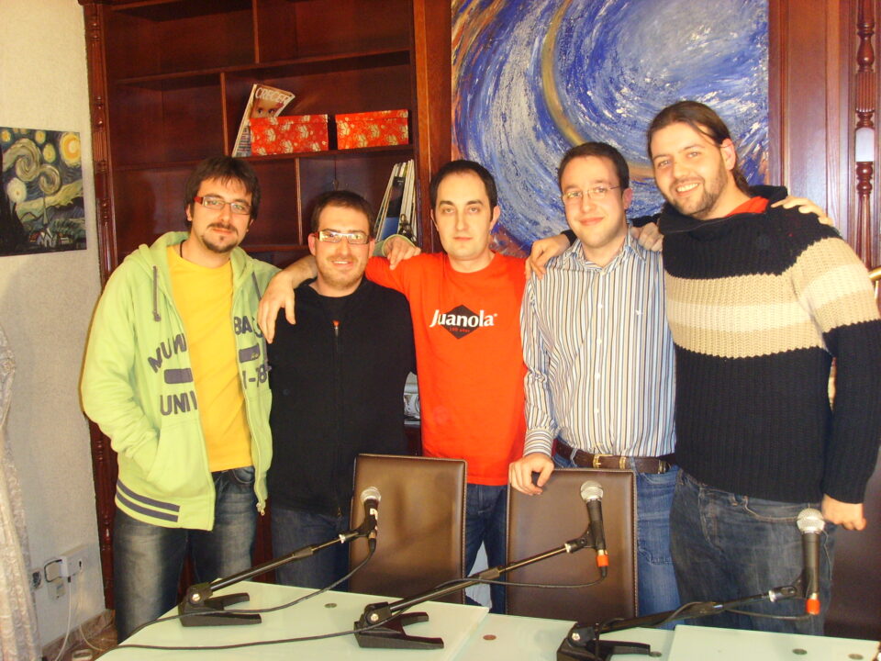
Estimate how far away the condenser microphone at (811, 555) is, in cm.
183.9
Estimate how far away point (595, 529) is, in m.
2.20
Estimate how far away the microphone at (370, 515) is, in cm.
244.1
